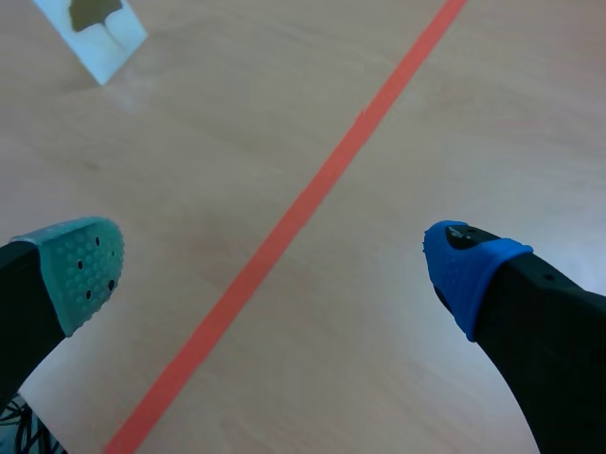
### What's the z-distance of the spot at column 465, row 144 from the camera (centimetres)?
31.9 centimetres

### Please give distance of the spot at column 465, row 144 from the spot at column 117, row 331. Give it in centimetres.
32.6 centimetres

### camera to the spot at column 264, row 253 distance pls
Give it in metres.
0.302 metres

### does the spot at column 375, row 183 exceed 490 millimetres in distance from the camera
no

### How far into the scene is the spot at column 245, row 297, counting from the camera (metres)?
0.287 metres

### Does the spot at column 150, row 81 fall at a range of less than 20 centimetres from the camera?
no

